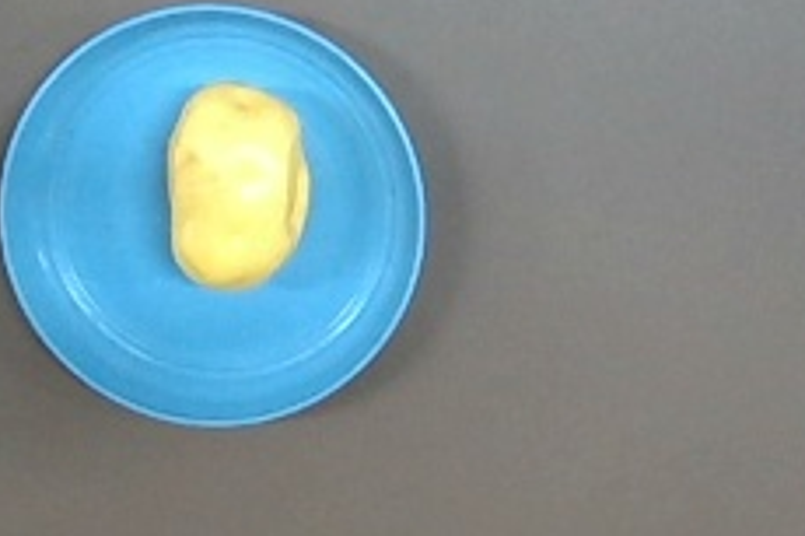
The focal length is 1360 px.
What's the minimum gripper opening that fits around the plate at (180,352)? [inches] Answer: About 8 inches.
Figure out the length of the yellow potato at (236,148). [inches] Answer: About 4 inches.
